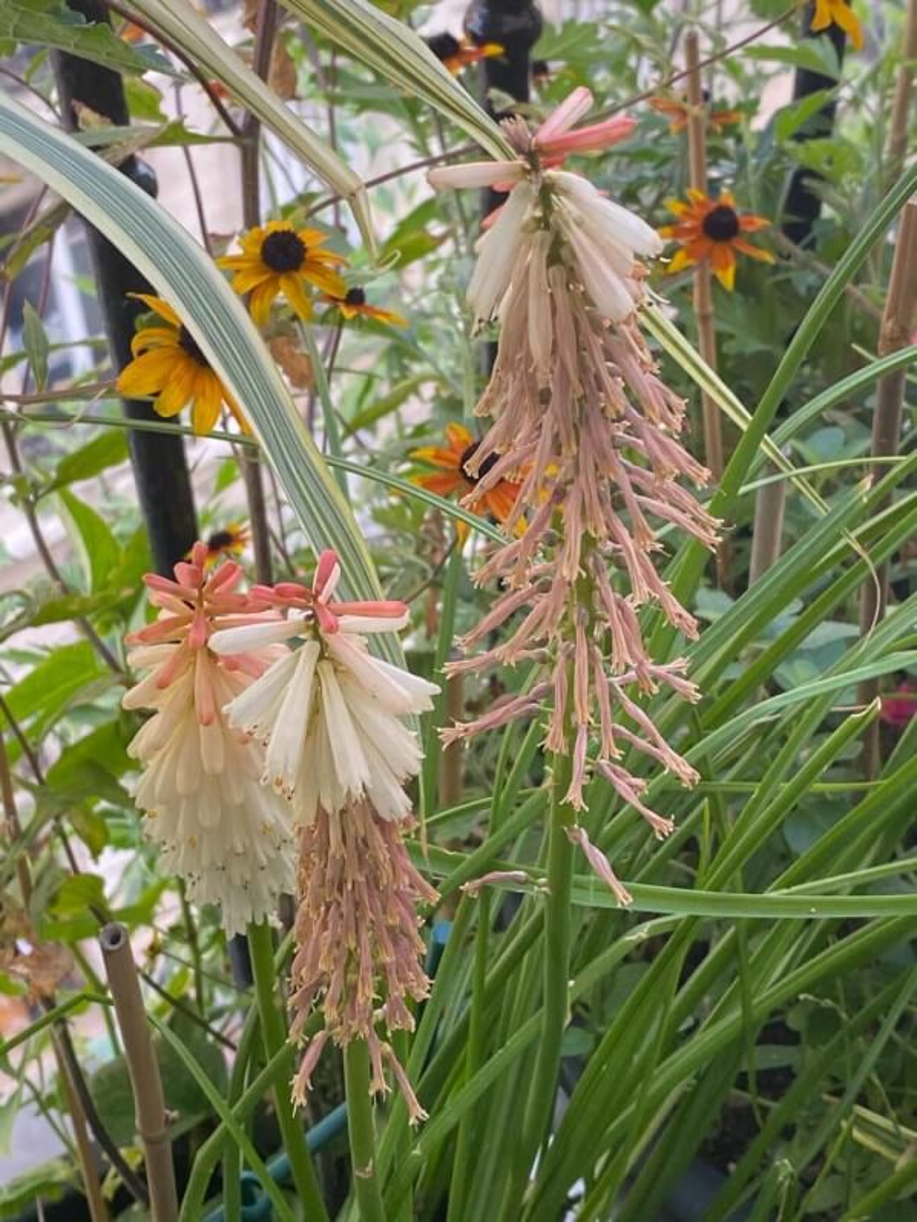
distance camera the wooden garden stake near column 703, row 273
Measure in cm.
=> about 123.1 cm
depth from camera for the bamboo stake near column 141, row 1070
Measure in cm.
=> about 75.2 cm
Is the gap between the camera and the green flower stem near column 554, row 960 smaller than 42 cm? Yes or no?
=> no
For this image, determine the depth of the cream white tubular flower near column 206, row 748. Measure in cm.
=> about 66.1 cm
